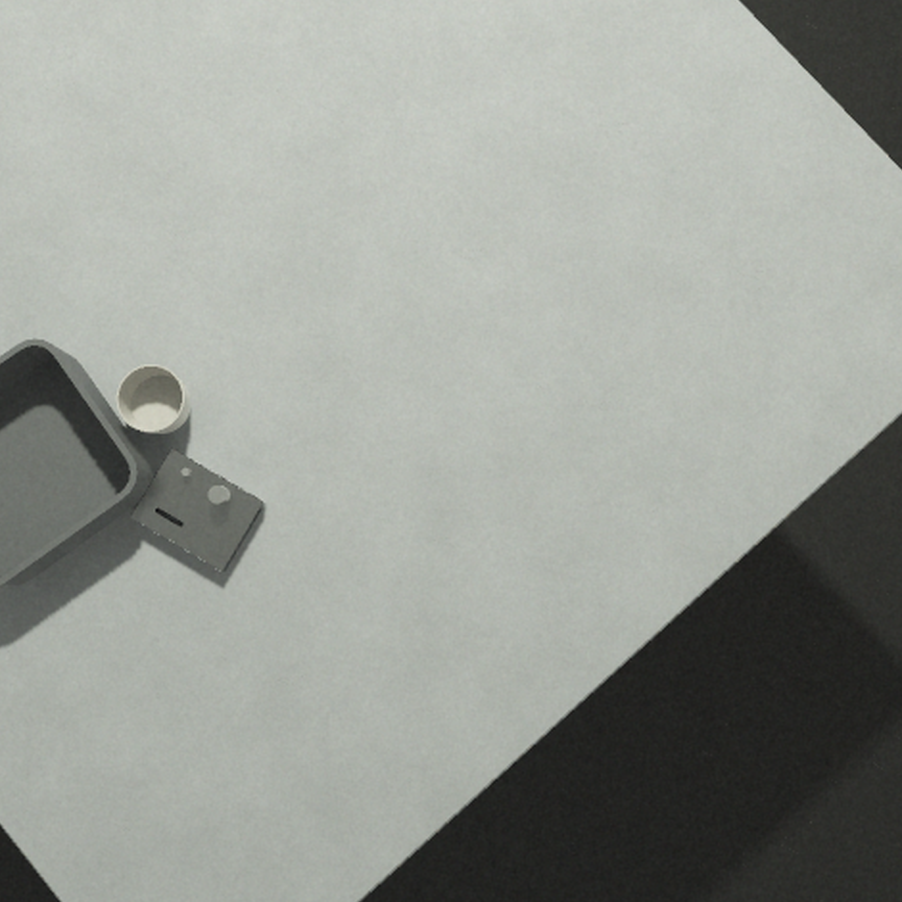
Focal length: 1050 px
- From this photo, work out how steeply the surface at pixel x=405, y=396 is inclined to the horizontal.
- ~0 degrees
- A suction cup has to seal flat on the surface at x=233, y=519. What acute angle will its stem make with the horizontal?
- ~90 degrees
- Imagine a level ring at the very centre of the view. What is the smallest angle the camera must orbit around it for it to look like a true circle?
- ~6 degrees
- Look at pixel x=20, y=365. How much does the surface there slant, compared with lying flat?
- ~89 degrees
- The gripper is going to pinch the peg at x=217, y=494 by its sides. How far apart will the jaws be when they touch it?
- ~1.4 cm
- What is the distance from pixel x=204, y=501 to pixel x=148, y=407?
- ~8.8 cm
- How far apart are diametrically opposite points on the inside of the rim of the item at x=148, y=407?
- ~4.9 cm
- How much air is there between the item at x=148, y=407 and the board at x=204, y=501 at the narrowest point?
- ~1.3 cm
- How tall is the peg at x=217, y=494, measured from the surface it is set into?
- ~2.0 cm
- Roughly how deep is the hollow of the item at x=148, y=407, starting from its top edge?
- ~3.4 cm
